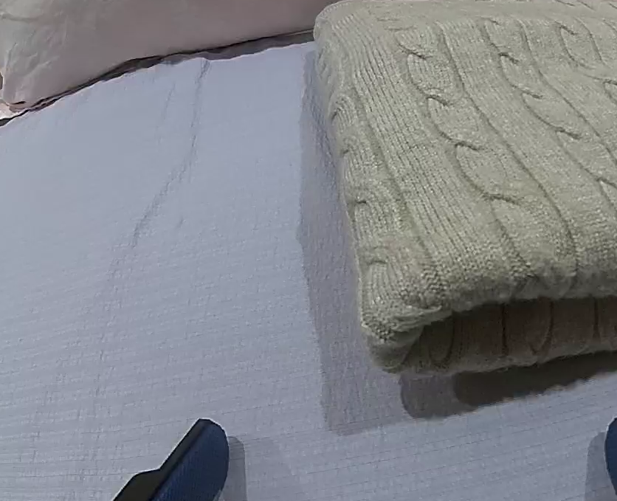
Find the distance between the point at (189, 277) and the point at (119, 248). In centimetres, please.
About 4.4 centimetres
Point to a lavender bed sheet, then give the depth in centimetres.
(88, 293), 18.9 centimetres
I'd like the distance from the camera to the point at (181, 319). In centimetres, please.
About 17.0 centimetres
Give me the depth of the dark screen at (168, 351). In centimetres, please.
No dark screen in view
